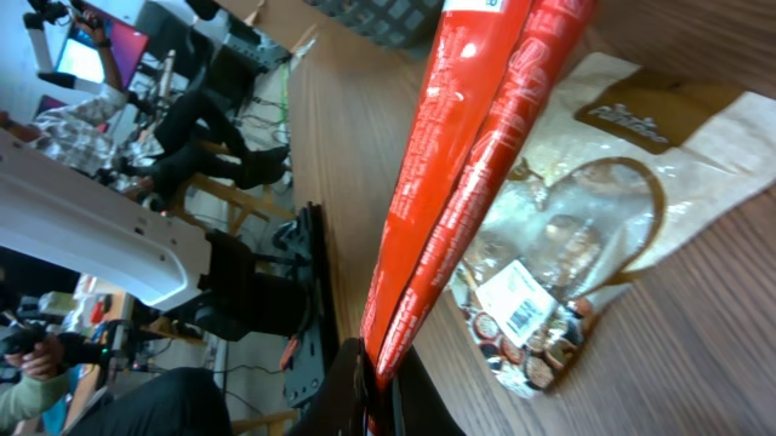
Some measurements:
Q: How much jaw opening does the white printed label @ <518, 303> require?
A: 44 millimeters
